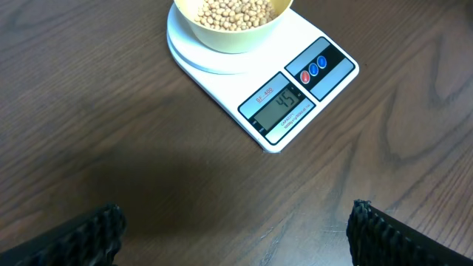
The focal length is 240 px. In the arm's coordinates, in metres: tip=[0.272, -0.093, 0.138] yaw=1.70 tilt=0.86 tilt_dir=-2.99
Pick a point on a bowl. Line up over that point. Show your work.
Bowl: pixel (233, 36)
Going straight down, the gripper lands at: (241, 228)
Gap right in the image ≈ -0.006 m
Gap up in the image ≈ 0.156 m
Image right, in the arm's axes = (cos(yaw), sin(yaw)) = (cos(1.70), sin(1.70)) = (-0.129, 0.992)
Image up, in the arm's axes = (-sin(yaw), cos(yaw)) = (-0.992, -0.129)
Move = gap right × image right + gap up × image up = -0.006 × (-0.129, 0.992) + 0.156 × (-0.992, -0.129) = (-0.154, -0.026) m
Target = tip + move = (0.272, -0.093) + (-0.154, -0.026) = (0.118, -0.119) m
Length of the move = √((-0.154)² + (-0.026)²) = 0.156 m
Already lined up (within 0.02 m)? 0.156 ≥ 0.02, so no
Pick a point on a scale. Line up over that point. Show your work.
Scale: pixel (221, 70)
Going straight down, the gripper lands at: (241, 228)
Gap right in the image ≈ -0.020 m
Gap up in the image ≈ 0.155 m
Image right, in the arm's axes = (cos(yaw), sin(yaw)) = (cos(1.70), sin(1.70)) = (-0.129, 0.992)
Image up, in the arm's axes = (-sin(yaw), cos(yaw)) = (-0.992, -0.129)
Move = gap right × image right + gap up × image up = -0.020 × (-0.129, 0.992) + 0.155 × (-0.992, -0.129) = (-0.151, -0.040) m
Target = tip + move = (0.272, -0.093) + (-0.151, -0.040) = (0.121, -0.133) m
Length of the move = √((-0.151)² + (-0.040)²) = 0.156 m
Already lined up (within 0.02 m)? 0.156 ≥ 0.02, so no
